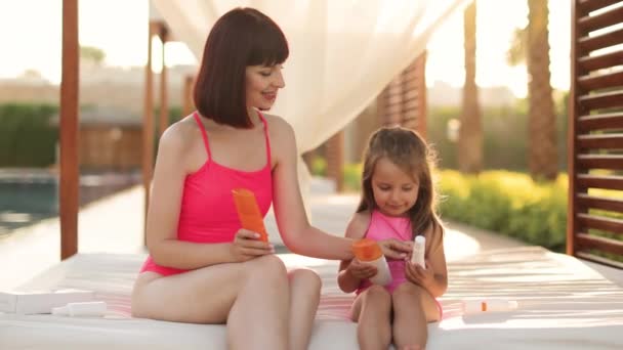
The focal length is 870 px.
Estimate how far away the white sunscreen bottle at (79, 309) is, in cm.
246.9
